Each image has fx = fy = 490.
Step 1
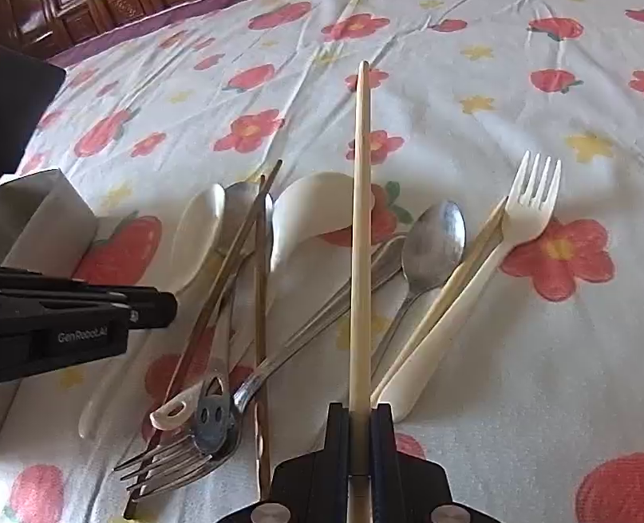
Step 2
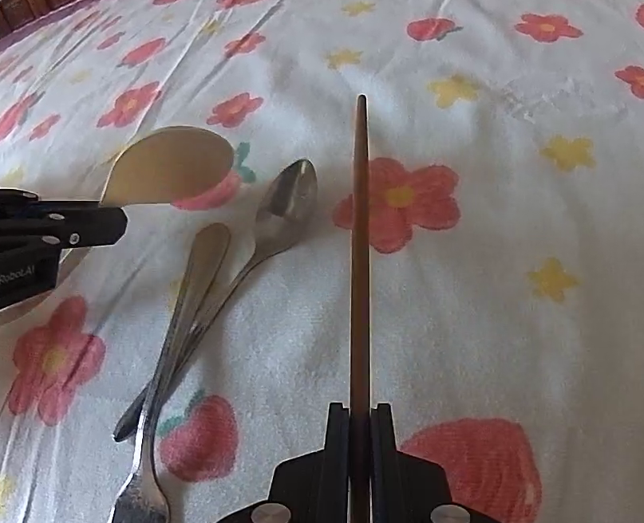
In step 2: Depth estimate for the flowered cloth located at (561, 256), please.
6.9 inches.
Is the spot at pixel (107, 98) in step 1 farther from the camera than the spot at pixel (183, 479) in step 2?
Yes.
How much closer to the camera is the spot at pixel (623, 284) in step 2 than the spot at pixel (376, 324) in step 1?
2.2 inches.
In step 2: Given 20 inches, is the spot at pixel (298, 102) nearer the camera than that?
Yes.
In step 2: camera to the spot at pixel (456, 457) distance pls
5.6 inches.
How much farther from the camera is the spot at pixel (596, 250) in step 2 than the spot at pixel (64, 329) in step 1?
1.3 inches.
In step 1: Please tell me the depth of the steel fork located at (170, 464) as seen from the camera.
7.9 inches.
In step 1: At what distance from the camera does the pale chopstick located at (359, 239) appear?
6.1 inches.
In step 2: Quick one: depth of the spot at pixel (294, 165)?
8.5 inches.
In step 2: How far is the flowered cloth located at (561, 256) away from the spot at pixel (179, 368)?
6.2 inches.
